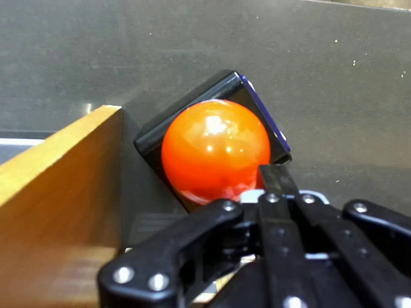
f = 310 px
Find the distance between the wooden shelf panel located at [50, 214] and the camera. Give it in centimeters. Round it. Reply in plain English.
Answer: Measured from the camera, the wooden shelf panel located at [50, 214] is 15 cm away.
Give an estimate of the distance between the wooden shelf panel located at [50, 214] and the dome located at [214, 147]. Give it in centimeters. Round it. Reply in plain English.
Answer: Going straight from the wooden shelf panel located at [50, 214] to the dome located at [214, 147] covers 10 cm.
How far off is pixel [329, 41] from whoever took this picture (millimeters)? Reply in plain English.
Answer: Relative to the camera, pixel [329, 41] sits at a depth of 325 mm.
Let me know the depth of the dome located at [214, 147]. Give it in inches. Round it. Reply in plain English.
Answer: The dome located at [214, 147] is at a depth of 8 in.
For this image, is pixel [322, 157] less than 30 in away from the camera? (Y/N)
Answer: Y
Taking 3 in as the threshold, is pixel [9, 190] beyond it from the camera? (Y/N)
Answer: Y
